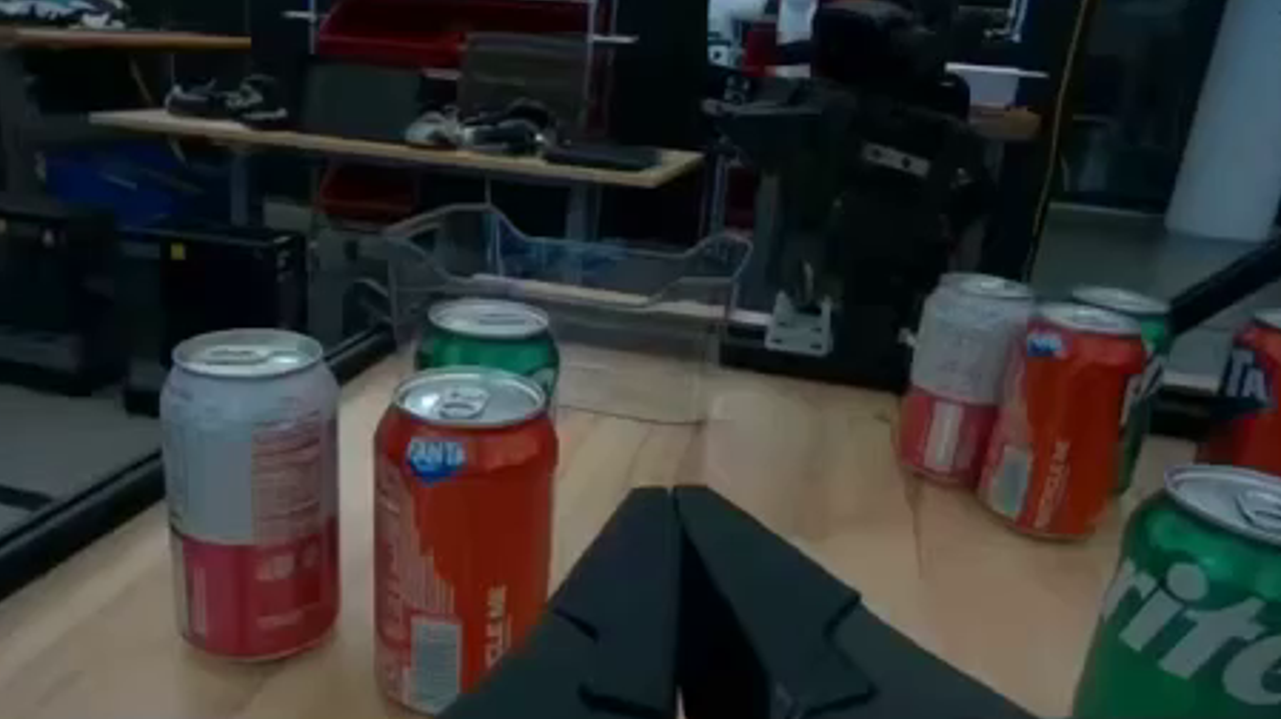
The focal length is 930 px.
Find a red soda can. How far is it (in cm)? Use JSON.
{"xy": [1079, 358], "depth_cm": 47.7}
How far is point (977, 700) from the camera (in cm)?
6.0
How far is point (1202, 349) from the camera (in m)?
0.800
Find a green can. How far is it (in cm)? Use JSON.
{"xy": [1228, 646], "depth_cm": 27.1}
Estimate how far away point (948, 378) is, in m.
0.550
